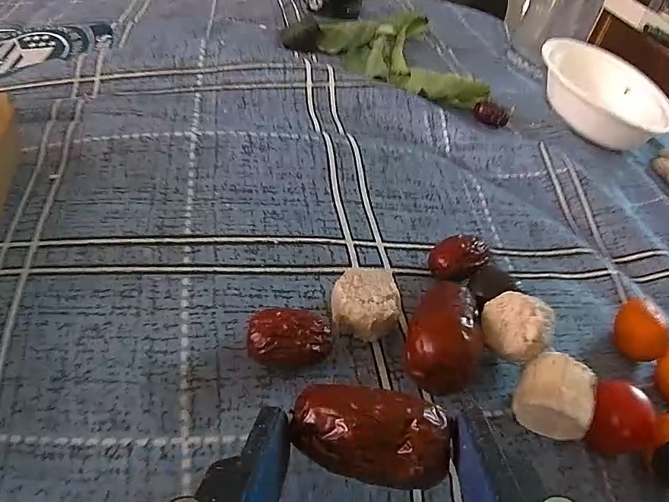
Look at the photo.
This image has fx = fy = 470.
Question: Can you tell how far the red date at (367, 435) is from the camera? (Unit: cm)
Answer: 10.8

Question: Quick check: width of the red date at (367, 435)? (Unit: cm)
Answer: 2.3

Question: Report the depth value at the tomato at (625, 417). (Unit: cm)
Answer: 16.1

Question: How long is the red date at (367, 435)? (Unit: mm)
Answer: 40

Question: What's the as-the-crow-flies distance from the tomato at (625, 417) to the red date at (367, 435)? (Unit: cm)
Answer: 11.5

